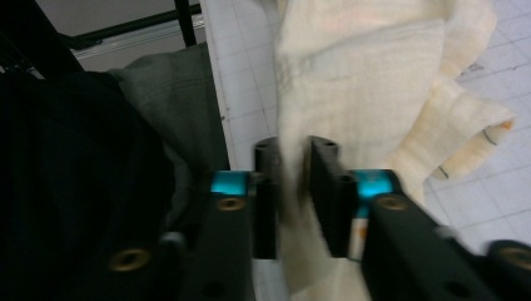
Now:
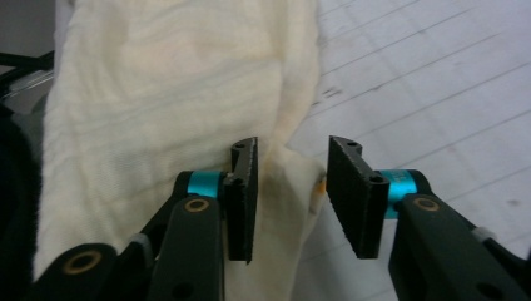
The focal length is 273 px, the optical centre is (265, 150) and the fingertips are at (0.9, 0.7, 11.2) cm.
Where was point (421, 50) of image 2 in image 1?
out of view
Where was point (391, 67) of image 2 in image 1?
[525, 55]
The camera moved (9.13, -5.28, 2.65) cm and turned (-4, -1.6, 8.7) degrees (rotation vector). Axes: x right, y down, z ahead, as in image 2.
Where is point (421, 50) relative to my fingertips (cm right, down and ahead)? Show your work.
In image 1: out of view, so can't triangulate
Depth by eye ≈ 13.1 cm
Right of the camera = (x − centre x) × depth ÷ focal length = (421 − 265) × 13.1 ÷ 273 = 7.5 cm
Down from the camera = (y − centre y) × depth ÷ focal length = (50 − 150) × 13.1 ÷ 273 = -4.8 cm
From the fingertips = (right, down, depth) − fingertips = (7.5, -4.8, 13.1) − (0.9, 0.7, 11.2) = (6.6, -5.5, 1.9) cm
Between the fingers? no
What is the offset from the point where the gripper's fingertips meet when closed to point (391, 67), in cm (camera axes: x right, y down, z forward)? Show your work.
In image 1: (525, 55)
Lens distortion: small
Corrected for the turn = (525, 55) rotated by (4, 1.6, -8.7) degrees = (529, -12)
Shift in x = 529 − 391 = 138 px
Pixels from centre = 529 − 265 = 264 px
Depth = (focal length × move right − pixels from centre × move ahead) ÷ shift = (273 × 9.13 − 264 × 2.65) ÷ 138 = (2492.49 − 699.6) ÷ 138 = 1792.89 ÷ 138 = 13.0 cm
Right of the camera = (x − centre x) × depth ÷ focal length = (391 − 265) × 13.0 ÷ 273 = 6.0 cm
Down from the camera = (y − centre y) × depth ÷ focal length = (67 − 150) × 13.0 ÷ 273 = -4.0 cm
From the fingertips = (right, down, depth) − fingertips = (6.0, -4.0, 13.0) − (0.9, 0.7, 11.2) = (5.1, -4.7, 1.8) cm
Between the fingers? no
